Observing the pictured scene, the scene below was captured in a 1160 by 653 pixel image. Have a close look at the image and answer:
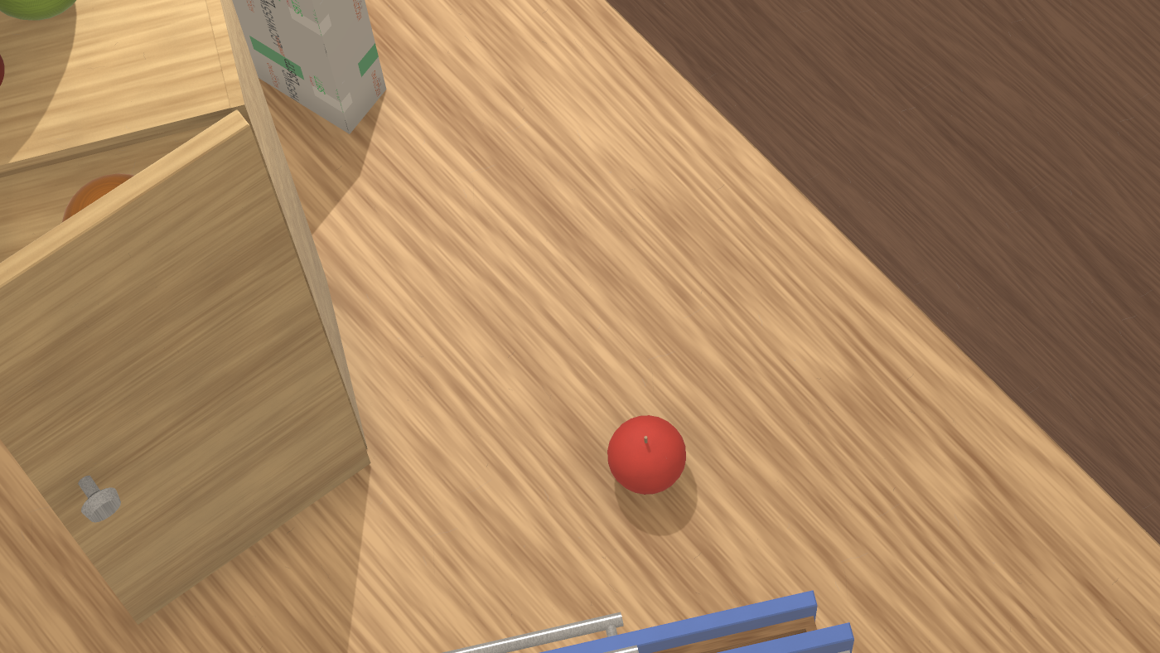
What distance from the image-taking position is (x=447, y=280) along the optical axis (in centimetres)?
203.9

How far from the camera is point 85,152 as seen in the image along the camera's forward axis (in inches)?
69.39

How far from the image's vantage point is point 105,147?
5.785 ft

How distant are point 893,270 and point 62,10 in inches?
59.05

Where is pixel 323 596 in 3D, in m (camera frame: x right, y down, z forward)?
(-0.204, 0.215, 1.933)

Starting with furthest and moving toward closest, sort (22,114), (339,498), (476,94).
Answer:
(476,94)
(339,498)
(22,114)

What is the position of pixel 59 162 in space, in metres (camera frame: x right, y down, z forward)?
(-0.379, -0.120, 1.764)

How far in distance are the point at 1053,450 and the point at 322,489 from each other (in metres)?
0.589

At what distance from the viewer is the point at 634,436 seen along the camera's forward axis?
6.282ft

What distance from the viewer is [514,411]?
6.526 feet

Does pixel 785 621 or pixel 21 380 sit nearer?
pixel 21 380

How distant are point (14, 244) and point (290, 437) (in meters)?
0.253

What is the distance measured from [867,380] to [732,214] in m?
0.187

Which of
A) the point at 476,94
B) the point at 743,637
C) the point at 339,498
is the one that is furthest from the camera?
the point at 476,94

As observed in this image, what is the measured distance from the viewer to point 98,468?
1670 mm

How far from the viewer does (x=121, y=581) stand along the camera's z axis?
6.042 ft

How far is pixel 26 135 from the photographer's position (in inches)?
57.00

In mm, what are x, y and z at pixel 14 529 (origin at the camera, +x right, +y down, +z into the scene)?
(-459, 164, 1968)

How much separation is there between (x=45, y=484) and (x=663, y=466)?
50.6cm

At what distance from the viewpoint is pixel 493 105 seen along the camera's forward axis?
6.904 feet

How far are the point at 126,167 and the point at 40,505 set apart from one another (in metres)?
0.355

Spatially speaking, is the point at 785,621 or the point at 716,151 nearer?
the point at 785,621
